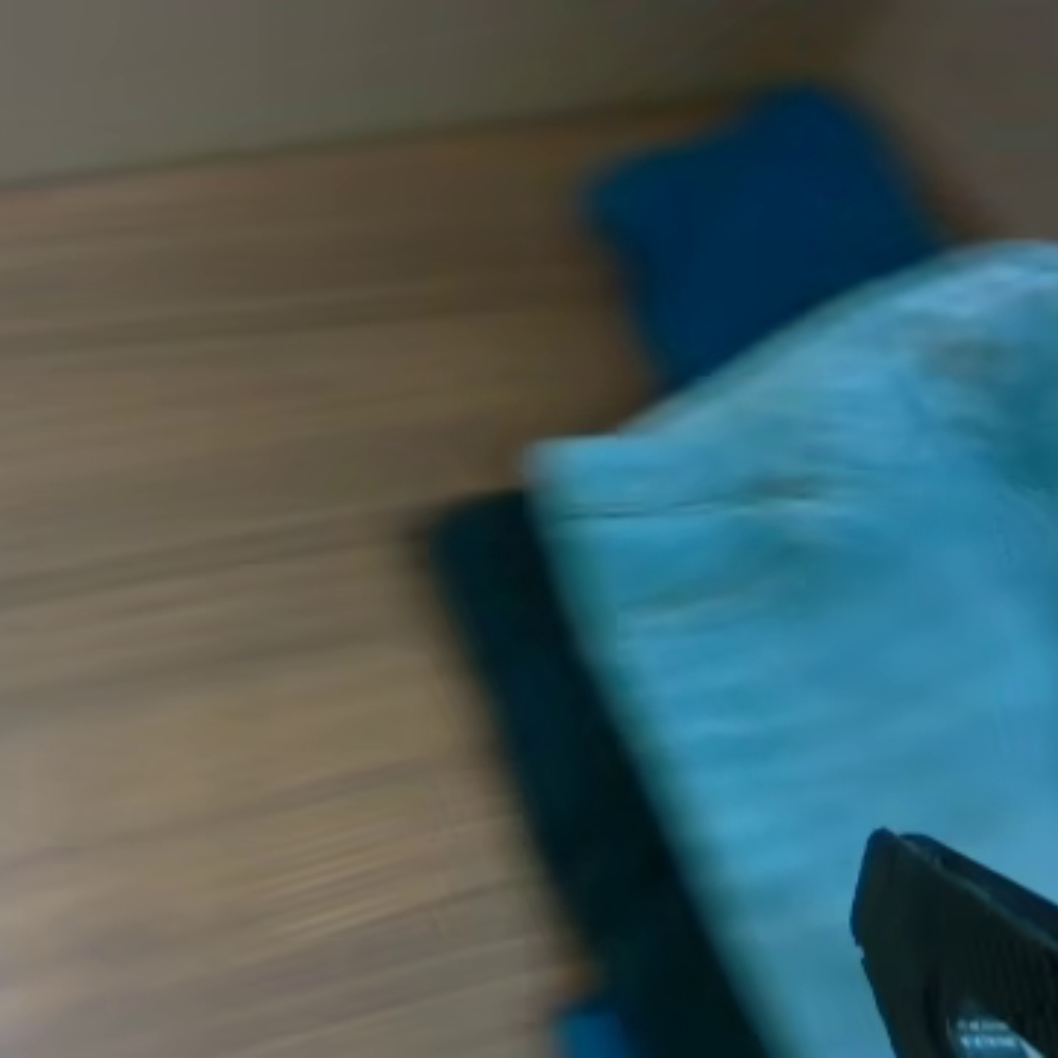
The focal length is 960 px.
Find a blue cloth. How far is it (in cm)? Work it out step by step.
Pixel: (765, 216)
Endpoints: (626, 287), (889, 149)
Size in pixels = sqrt((889 - 626)^2 + (287 - 149)^2) = 297 px
Physical size: about 14.0 cm
Depth = focal length * physical size / size in pixels = 960 * 14.0 / 297 = 45.3 cm
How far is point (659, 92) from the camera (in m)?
0.557
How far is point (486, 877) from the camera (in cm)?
33.4
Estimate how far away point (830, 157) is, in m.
0.462
